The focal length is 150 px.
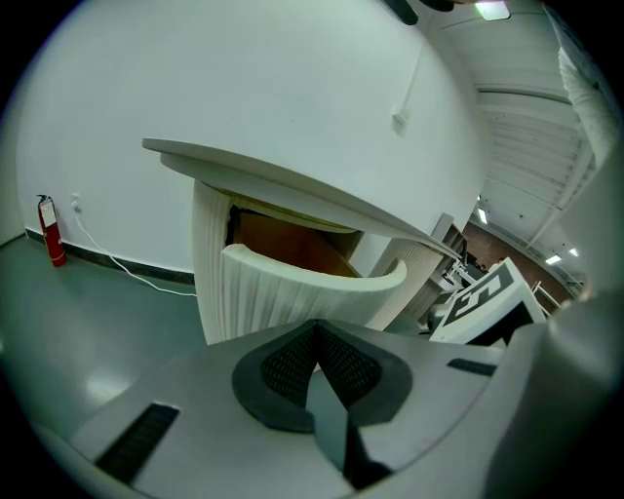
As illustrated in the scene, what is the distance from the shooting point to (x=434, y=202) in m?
1.025

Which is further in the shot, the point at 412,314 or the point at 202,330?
the point at 412,314

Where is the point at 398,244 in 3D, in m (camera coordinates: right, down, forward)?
(0.418, -0.021, 0.665)

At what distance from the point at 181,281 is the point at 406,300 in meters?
1.273

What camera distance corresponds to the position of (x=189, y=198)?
1.723 ft

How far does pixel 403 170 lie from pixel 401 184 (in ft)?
0.315

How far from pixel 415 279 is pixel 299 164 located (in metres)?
0.782

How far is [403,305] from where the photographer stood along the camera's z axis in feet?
2.346

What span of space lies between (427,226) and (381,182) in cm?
75.9

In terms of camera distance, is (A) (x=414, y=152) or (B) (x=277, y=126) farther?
(A) (x=414, y=152)

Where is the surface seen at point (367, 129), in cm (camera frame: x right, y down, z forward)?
(27.5, -61.3, 60.8)

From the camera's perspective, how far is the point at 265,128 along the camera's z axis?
0.497 metres

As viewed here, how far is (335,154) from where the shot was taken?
0.642 metres

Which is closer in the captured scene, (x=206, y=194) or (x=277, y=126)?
(x=206, y=194)

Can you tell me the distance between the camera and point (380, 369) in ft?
0.172

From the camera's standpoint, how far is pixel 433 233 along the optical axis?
119.8cm

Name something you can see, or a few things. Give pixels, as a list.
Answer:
- ribbed drawer [284,291]

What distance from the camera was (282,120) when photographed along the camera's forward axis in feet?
1.634
